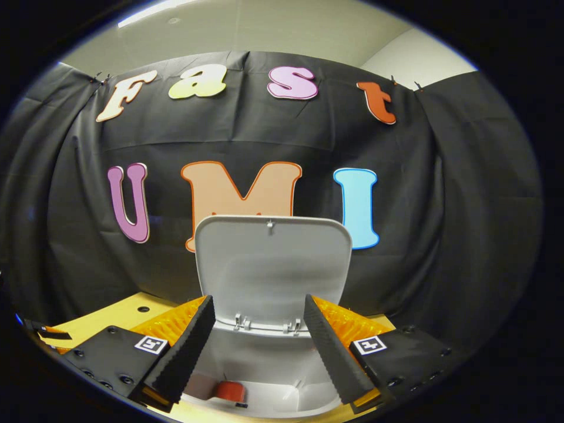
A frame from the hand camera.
The lid seen at (272,267) to the spot at pixel (251,294), how far? -> approx. 5.6 centimetres
The spot at pixel (133,272) is how far from the spot at pixel (330,263)? -> approx. 79.3 centimetres
Measure how far the spot at pixel (286,163) and the spot at pixel (163,97) are from each other. -> approx. 54.2 centimetres
Tell which is farther away: the spot at pixel (251,294) or the spot at pixel (163,97). -> the spot at pixel (163,97)
Tell me the distance between the camera and the lid seen at (272,267). -> approx. 20.3 centimetres
